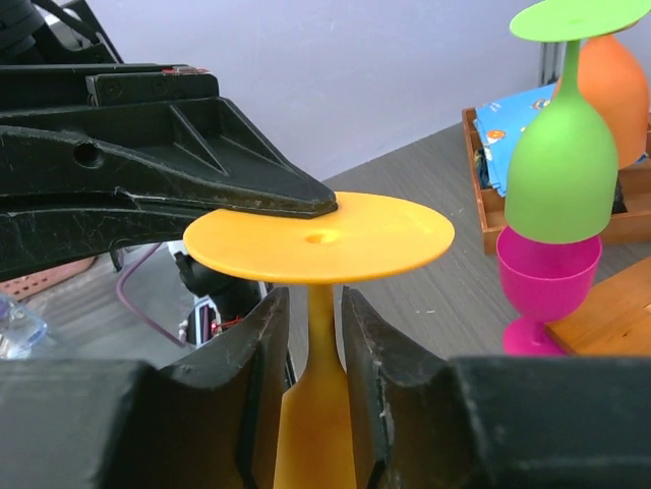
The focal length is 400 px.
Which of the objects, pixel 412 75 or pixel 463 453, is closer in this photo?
pixel 463 453

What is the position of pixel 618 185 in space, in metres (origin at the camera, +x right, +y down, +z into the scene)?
(0.379, -0.080, 0.501)

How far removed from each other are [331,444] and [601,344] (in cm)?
40.6

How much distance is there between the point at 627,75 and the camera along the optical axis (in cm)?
32.7

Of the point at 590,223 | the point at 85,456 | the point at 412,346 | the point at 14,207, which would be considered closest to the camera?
the point at 85,456

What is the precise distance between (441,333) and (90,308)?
666mm

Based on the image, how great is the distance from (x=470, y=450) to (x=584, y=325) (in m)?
0.491

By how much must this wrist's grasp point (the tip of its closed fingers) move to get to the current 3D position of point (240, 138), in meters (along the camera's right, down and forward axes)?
(-0.031, -0.063, 0.015)

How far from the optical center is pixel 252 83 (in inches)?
29.21

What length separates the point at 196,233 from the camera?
0.375ft

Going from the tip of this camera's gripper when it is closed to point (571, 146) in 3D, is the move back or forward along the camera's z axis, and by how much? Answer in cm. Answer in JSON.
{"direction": "forward", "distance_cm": 13.1}

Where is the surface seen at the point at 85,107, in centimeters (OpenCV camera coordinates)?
(-8.3, -5.0, 14.1)

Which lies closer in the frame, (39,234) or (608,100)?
(39,234)

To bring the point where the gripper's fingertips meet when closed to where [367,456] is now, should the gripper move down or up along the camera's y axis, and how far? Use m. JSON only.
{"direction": "down", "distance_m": 0.022}

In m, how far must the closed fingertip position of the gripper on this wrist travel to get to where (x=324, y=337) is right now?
0.021

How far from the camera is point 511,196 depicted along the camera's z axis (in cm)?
33.4

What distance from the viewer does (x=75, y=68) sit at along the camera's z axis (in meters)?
0.151

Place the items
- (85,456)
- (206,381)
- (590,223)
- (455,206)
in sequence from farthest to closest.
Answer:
1. (455,206)
2. (590,223)
3. (206,381)
4. (85,456)

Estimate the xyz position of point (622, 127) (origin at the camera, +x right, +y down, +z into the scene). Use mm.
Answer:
(257, -103, 336)

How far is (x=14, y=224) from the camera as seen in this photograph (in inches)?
5.17

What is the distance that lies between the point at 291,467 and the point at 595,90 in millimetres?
372

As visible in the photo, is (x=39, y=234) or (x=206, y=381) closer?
(x=206, y=381)

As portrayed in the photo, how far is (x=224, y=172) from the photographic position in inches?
5.44

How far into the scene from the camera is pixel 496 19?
77.5 cm

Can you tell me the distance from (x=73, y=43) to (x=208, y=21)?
49.7 cm

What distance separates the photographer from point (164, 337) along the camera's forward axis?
65.6 cm

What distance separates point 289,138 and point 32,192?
28.62 inches
